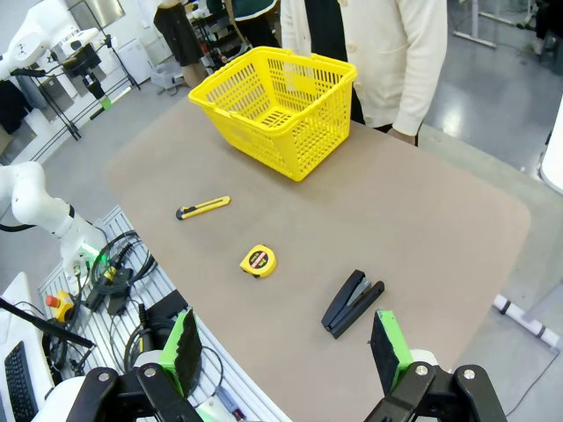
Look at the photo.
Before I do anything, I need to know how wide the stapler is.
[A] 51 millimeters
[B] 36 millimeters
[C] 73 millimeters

A

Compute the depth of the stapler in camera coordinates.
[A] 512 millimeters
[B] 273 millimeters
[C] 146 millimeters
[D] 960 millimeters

A

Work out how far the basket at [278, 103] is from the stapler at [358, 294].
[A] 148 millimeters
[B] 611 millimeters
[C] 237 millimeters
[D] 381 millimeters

B

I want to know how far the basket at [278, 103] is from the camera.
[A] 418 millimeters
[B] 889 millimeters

B

